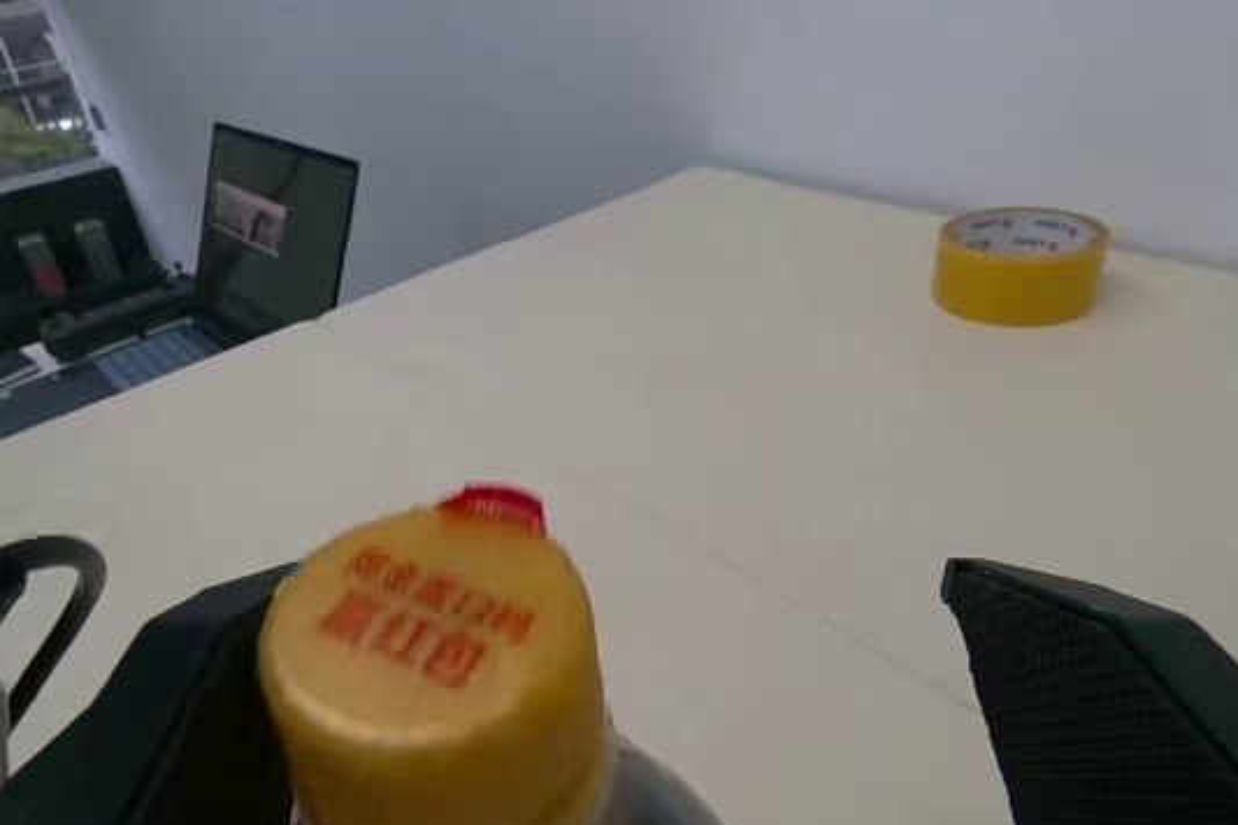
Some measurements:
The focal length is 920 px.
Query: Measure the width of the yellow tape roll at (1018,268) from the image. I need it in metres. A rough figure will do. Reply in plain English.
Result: 0.08 m or so.
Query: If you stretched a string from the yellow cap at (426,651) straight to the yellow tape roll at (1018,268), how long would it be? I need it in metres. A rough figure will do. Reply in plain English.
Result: Approximately 0.51 m.
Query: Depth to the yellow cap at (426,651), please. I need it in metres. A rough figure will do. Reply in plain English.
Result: It's about 0.07 m away.
